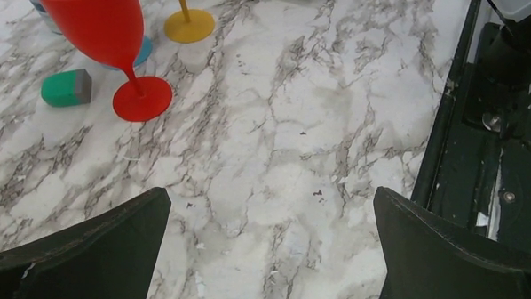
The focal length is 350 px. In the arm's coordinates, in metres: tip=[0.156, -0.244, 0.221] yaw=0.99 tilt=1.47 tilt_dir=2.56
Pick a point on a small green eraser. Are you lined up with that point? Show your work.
Small green eraser: pixel (67, 88)
Spot straight below the gripper: (278, 298)
Offset right in the image ≈ -0.264 m
Offset up in the image ≈ 0.236 m
Image right, in the arm's axes = (cos(yaw), sin(yaw)) = (cos(0.99), sin(0.99)) = (0.549, 0.836)
Image up, in the arm's axes = (-sin(yaw), cos(yaw)) = (-0.836, 0.549)
Move = offset right × image right + offset up × image up = -0.264 × (0.549, 0.836) + 0.236 × (-0.836, 0.549) = (-0.342, -0.091) m
New position = tip + move = (0.156, -0.244) + (-0.342, -0.091) = (-0.186, -0.335) m
Distance to move = √((-0.342)² + (-0.091)²) = 0.354 m
Lined up (within 0.02 m)? 0.354 ≥ 0.02, so no
